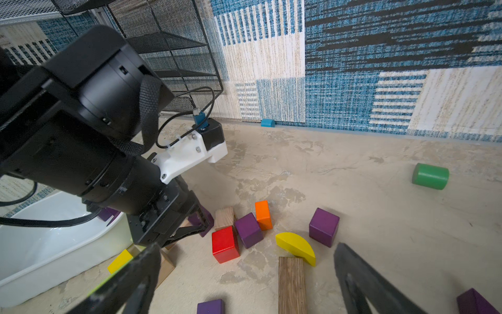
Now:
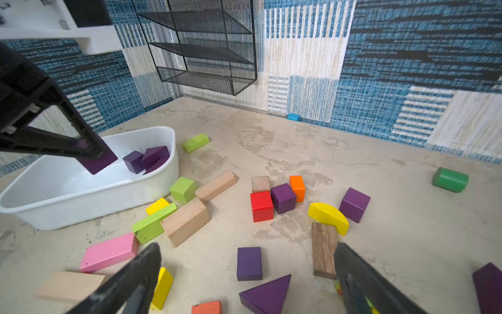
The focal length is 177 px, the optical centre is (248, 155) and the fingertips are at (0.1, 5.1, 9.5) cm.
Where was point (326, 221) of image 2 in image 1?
[293, 253]
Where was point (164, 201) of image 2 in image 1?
[127, 253]
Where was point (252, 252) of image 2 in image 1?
[212, 307]
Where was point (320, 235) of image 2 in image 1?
[286, 273]
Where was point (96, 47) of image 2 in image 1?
out of view
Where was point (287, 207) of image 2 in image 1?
[254, 241]
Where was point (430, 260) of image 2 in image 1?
[409, 284]
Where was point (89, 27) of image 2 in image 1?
out of view
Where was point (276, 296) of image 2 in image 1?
out of view
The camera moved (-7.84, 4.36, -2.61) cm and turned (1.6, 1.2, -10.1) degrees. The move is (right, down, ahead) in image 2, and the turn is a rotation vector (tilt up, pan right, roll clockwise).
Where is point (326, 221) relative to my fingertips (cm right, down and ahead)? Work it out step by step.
In image 1: (293, 253)
Lens distortion: small
With the camera's turn undone = (293, 253) rotated by (-1.6, -1.2, 10.1) degrees = (271, 265)
Disparity in x = 271 - 326 = -55 px
Pixels from centre = 271 - 248 = 23 px
Depth = (focal length * move right - pixels from centre * move ahead) / disparity = (177 * (-7.84) - 23 * (-2.61)) / (-55) = (-1387.68 - (-60.03)) / (-55) = -1327.65 / (-55) = 24.1 cm
Right of the camera ~ 10.7 cm
Down from the camera ~ 8.4 cm
Offset = (right, down, depth) - fingertips = (10.7, 8.4, 24.1) - (0.1, 5.1, 9.5) = (10.6, 3.3, 14.6) cm
Between the fingers? no
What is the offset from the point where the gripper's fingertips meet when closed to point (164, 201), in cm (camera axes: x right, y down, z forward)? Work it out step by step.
In image 1: (127, 253)
Lens distortion: small
With the camera's turn undone = (127, 253) rotated by (-1.6, -1.2, 10.1) degrees = (103, 237)
Disparity in x = 103 - 164 = -61 px
Pixels from centre = 103 - 248 = -145 px
Depth = (focal length * move right - pixels from centre * move ahead) / disparity = (177 * (-7.84) - (-145) * (-2.61)) / (-61) = (-1387.68 - 378.45) / (-61) = -1766.13 / (-61) = 29.0 cm
Right of the camera ~ -13.7 cm
Down from the camera ~ 7.0 cm
Offset = (right, down, depth) - fingertips = (-13.7, 7.0, 29.0) - (0.1, 5.1, 9.5) = (-13.8, 1.9, 19.5) cm
Between the fingers? no
